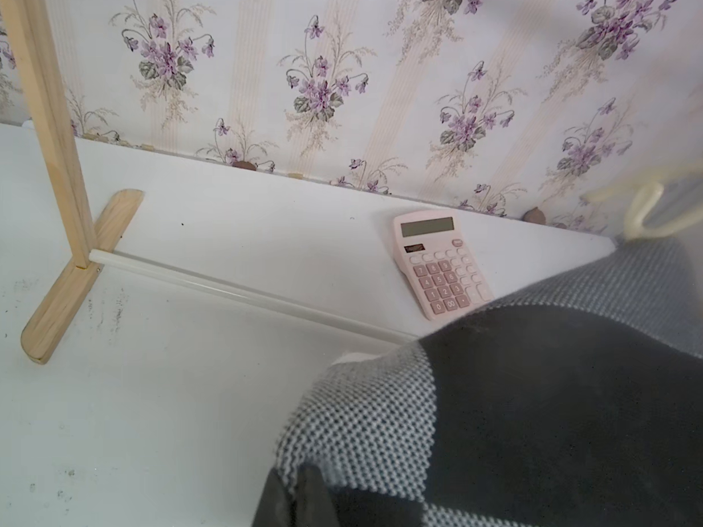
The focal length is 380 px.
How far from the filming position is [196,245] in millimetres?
460

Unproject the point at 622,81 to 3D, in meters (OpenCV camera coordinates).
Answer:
(0.378, -0.243, 0.611)

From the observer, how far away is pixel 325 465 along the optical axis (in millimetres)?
90

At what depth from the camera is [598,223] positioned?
0.824m

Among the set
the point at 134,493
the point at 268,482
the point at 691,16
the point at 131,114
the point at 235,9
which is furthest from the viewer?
the point at 691,16

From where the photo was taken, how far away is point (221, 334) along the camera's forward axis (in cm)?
40.4

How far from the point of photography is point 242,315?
42.6 cm

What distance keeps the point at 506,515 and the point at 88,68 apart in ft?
2.011

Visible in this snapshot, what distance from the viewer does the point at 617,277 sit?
6.87 inches

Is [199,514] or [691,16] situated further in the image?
[691,16]

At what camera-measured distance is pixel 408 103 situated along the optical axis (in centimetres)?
58.1

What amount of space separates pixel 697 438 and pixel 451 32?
0.497 metres

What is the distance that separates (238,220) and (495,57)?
15.99 inches

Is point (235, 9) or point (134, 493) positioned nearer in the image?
point (134, 493)

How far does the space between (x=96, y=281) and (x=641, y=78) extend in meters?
0.766

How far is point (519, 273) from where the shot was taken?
0.643 meters

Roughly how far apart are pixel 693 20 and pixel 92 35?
764mm

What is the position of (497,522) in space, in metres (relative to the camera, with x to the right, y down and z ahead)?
(0.037, 0.063, 0.106)

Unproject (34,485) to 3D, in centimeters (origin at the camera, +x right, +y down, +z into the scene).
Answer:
(-25.3, 16.7, 27.1)

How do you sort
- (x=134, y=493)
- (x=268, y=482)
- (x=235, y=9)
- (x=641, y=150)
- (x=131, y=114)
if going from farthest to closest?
1. (x=641, y=150)
2. (x=131, y=114)
3. (x=235, y=9)
4. (x=134, y=493)
5. (x=268, y=482)

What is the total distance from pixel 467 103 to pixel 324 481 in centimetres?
60.2

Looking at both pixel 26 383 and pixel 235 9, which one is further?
pixel 235 9

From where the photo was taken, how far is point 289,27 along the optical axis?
481mm
